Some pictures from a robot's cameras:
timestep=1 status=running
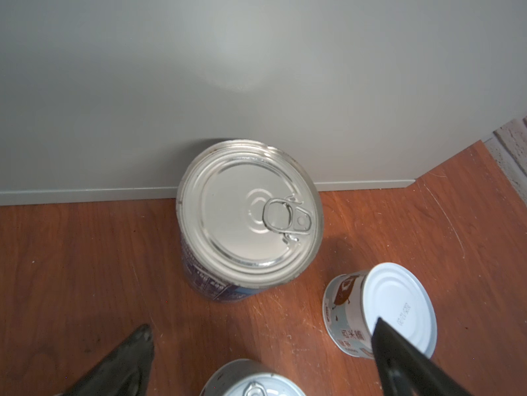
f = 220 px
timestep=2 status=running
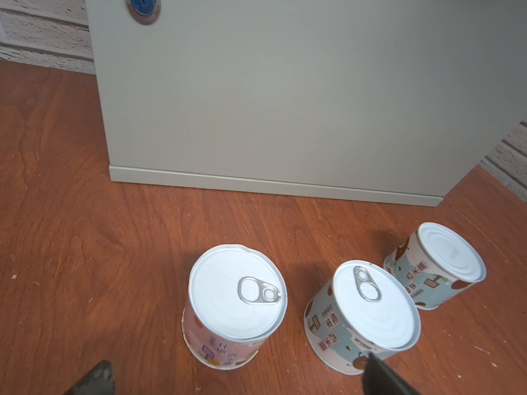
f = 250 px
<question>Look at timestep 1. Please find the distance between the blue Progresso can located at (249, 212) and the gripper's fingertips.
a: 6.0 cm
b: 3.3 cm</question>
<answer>a</answer>
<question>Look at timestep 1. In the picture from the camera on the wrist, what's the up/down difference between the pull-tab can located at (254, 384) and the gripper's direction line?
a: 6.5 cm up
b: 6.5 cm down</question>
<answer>b</answer>
